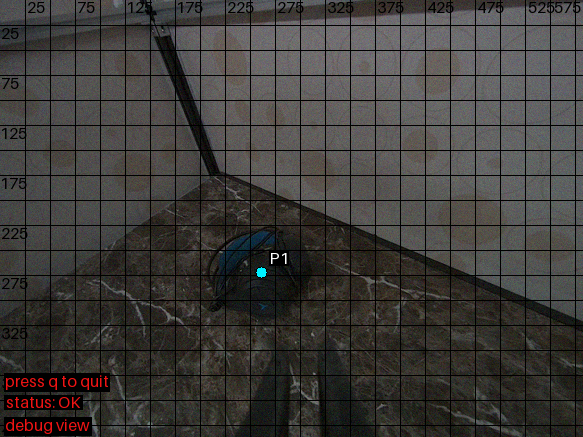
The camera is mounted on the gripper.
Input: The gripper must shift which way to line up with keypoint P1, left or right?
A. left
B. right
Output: A
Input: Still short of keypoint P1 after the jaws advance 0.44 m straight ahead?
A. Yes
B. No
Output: B
